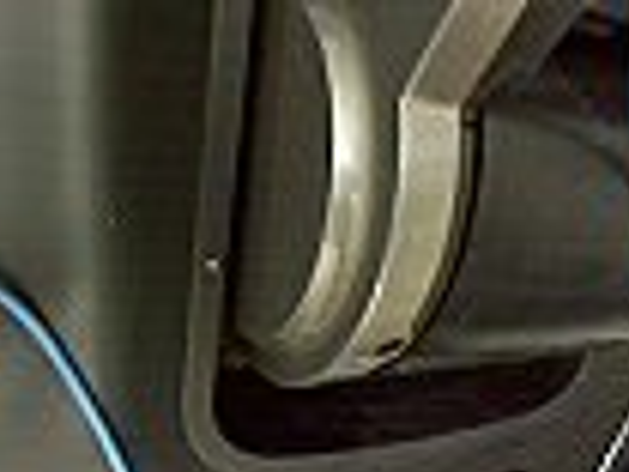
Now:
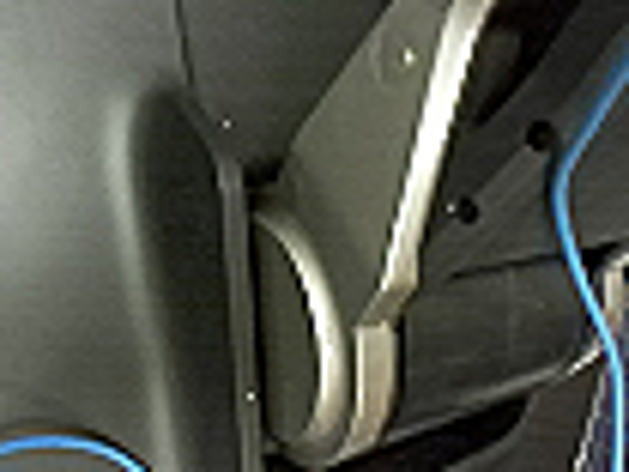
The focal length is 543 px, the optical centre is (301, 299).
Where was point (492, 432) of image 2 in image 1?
[522, 399]
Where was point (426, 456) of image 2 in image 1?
[434, 412]
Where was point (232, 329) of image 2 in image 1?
[201, 157]
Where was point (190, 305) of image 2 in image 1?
[147, 117]
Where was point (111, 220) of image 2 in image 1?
out of view
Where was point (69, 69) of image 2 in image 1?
out of view
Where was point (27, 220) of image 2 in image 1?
out of view
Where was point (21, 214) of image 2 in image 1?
out of view
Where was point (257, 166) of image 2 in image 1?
out of view
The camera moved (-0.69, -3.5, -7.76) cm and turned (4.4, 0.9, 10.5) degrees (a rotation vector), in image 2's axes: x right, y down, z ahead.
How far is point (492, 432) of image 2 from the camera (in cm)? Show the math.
Match in image 1: (522, 399)
Lens distortion: small
Corrected for the turn = (522, 399) rotated by (-4.4, -0.9, -10.5) degrees = (534, 400)
Parallax in x = 534 - 492 = 42 px
Pixels from centre = 534 - 301 = 233 px
Depth = (focal length * move right - pixels from centre * move ahead) / parallax = (543 * (-0.69) - 233 * (-7.76)) / 42 = (-374.67 - (-1808.08)) / 42 = 1433.41 / 42 = 34.1 cm
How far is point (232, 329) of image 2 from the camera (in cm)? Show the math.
Match in image 1: (201, 157)
Lens distortion: small
Corrected for the turn = (201, 157) rotated by (-4.4, -0.9, -10.5) degrees = (174, 221)
Parallax in y = 221 - 329 = -108 px
Pixels from centre = 221 - 299 = -78 px
Depth = (focal length * move down - pixels from centre * move ahead) / parallax = (543 * (-3.5) - (-78) * (-7.76)) / (-108) = (-1900.5 - 605.28) / (-108) = -2505.78 / (-108) = 23.2 cm
